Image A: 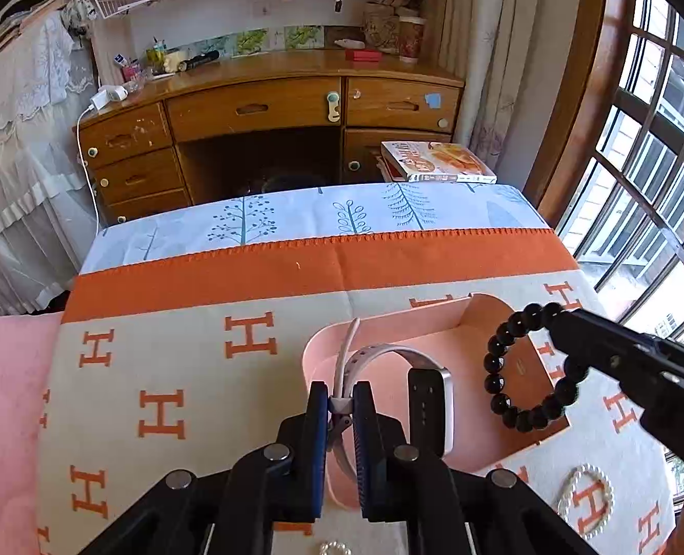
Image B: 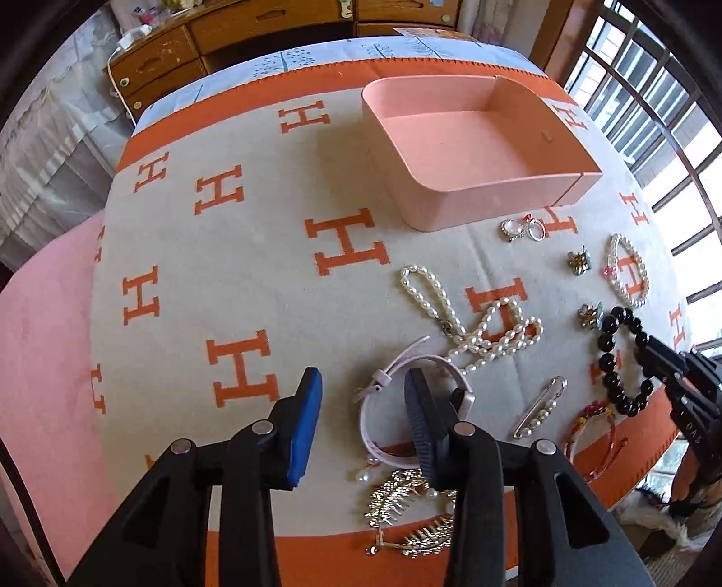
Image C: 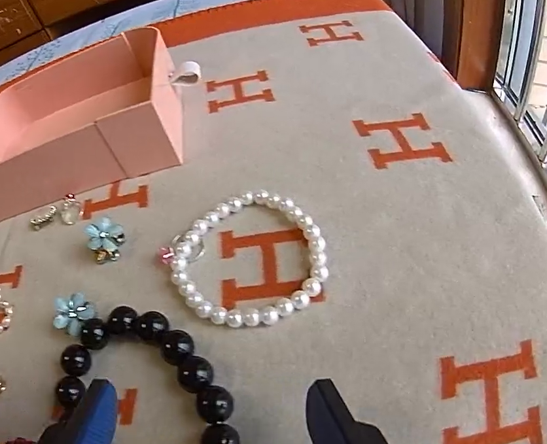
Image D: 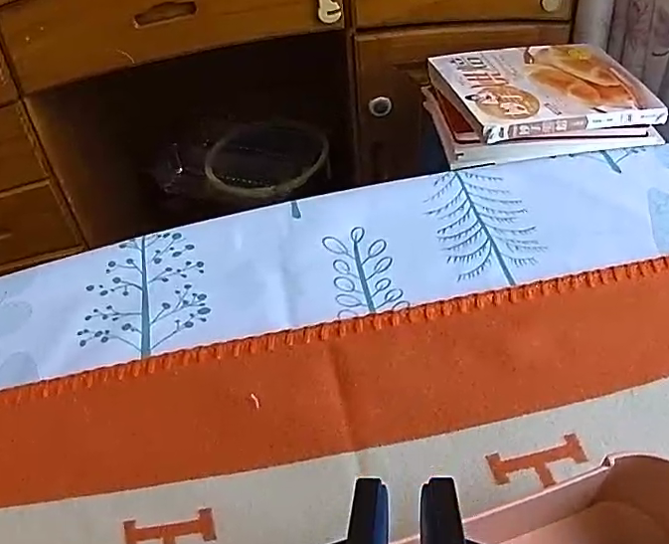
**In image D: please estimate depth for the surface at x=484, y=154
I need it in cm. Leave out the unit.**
64.3

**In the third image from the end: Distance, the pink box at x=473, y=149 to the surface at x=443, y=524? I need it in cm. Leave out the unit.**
28.9

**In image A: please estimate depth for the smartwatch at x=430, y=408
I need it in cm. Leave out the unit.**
15.9

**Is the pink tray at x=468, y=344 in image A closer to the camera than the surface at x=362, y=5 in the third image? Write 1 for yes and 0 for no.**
1

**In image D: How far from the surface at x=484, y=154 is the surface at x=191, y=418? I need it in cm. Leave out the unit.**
46.4

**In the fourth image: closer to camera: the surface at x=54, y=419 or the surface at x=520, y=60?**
surface at x=54, y=419

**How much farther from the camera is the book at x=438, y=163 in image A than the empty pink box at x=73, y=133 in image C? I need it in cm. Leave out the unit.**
48.1

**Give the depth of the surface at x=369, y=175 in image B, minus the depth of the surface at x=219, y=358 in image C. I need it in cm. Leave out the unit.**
3.4

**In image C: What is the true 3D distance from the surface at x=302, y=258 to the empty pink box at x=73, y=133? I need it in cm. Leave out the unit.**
14.6

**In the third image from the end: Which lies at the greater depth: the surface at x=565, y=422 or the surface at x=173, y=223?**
surface at x=173, y=223

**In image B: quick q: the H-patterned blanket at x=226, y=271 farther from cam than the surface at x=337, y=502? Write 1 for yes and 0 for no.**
1

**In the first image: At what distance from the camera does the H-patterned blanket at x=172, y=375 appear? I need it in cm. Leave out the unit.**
23.8

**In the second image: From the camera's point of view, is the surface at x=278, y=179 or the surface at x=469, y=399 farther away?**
surface at x=278, y=179

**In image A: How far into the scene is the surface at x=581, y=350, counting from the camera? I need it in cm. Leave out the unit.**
10.9

